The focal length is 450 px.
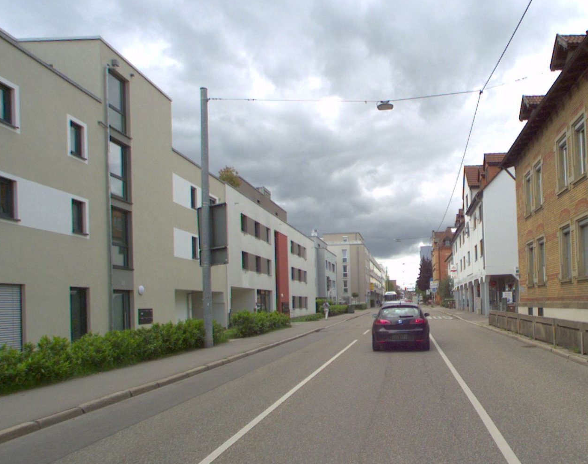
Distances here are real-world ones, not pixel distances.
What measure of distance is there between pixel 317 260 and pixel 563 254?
52.9 metres

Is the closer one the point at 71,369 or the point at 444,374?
the point at 444,374

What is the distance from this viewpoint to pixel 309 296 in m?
55.8

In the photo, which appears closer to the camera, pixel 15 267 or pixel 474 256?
pixel 15 267

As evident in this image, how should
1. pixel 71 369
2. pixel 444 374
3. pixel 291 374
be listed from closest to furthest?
1. pixel 444 374
2. pixel 291 374
3. pixel 71 369

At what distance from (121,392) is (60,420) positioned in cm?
147

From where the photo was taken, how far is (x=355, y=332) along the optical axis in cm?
2203

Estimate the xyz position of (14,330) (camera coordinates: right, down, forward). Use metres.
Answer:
(-8.28, 3.14, 16.14)

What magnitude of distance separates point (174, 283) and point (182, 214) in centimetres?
385

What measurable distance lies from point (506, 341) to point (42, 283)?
1576 centimetres

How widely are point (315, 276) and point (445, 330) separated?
39.6 m

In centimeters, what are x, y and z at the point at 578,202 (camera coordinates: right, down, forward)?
(965, -112, 1396)

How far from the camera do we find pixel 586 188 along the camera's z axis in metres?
13.4

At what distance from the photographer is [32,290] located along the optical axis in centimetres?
1679

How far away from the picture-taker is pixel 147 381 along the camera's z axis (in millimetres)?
9694

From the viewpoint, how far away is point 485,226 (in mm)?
32179

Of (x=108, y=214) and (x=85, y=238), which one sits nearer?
(x=85, y=238)

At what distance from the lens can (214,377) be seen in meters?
10.5

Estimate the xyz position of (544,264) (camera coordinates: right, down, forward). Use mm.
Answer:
(10610, 1216, 17456)

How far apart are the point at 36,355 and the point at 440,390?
25.5 feet

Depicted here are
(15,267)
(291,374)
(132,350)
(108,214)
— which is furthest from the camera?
(108,214)

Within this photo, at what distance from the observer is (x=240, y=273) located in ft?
113

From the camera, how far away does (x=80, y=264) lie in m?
19.1
